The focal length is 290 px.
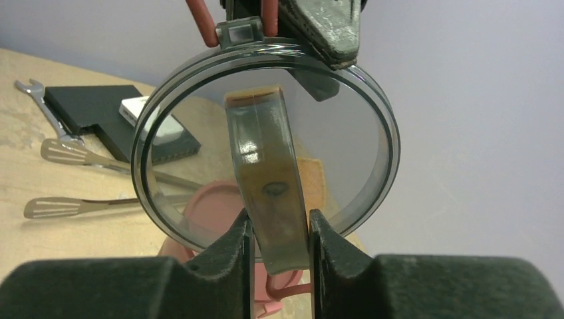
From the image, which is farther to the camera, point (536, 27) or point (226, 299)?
point (536, 27)

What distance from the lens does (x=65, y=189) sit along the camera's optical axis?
421 mm

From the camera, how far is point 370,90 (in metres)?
0.133

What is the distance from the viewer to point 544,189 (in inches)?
19.12

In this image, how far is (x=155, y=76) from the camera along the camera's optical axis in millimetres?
688

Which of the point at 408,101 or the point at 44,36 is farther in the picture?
the point at 408,101

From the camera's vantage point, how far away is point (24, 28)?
1.729 ft

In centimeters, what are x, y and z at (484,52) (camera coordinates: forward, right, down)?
(58.3, 40.2, -22.2)

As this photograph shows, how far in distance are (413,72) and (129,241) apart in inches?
26.87

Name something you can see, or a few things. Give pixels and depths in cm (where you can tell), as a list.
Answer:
- flat handle strap (263, 172): 10.4 cm
- silver wrench (29, 90): 49.0 cm
- black block (100, 106): 53.0 cm
- flat dark-red disc lid (213, 206)

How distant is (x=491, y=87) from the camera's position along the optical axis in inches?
22.20

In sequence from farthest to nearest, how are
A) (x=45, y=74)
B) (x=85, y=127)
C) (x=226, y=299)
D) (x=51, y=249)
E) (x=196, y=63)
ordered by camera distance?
1. (x=45, y=74)
2. (x=85, y=127)
3. (x=51, y=249)
4. (x=196, y=63)
5. (x=226, y=299)

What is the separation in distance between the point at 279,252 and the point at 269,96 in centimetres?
6.5

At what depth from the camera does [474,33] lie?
600 millimetres

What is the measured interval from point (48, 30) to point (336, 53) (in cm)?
66.8

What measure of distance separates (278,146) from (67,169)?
481 millimetres

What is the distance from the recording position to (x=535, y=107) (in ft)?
1.676

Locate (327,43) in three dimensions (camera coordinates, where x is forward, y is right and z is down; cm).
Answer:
(12.0, 1.7, -4.9)
